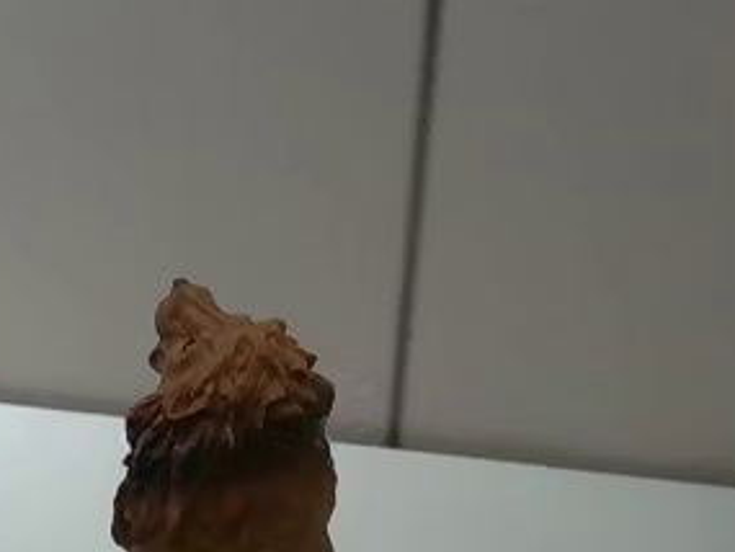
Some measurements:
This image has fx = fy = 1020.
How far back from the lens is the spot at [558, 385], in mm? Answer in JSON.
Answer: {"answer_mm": 475}
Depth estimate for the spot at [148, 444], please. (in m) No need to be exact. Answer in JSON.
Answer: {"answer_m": 0.15}
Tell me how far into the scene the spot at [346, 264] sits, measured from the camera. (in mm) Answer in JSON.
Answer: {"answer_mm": 457}
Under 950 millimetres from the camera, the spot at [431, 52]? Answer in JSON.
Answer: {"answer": true}
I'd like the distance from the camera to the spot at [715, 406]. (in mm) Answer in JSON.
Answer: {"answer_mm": 471}
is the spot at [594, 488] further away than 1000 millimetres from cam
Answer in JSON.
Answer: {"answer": false}
